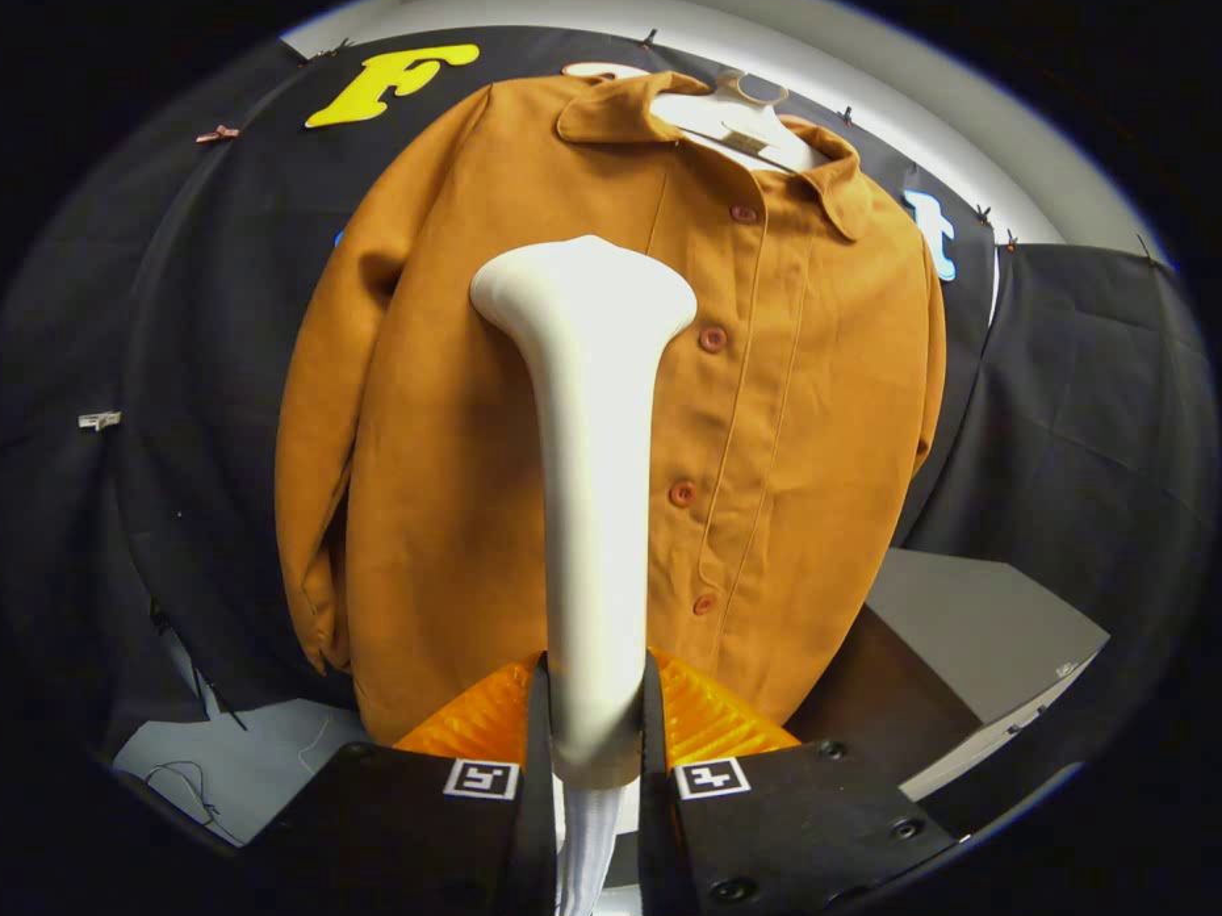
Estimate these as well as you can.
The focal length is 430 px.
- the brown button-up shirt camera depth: 235 mm.
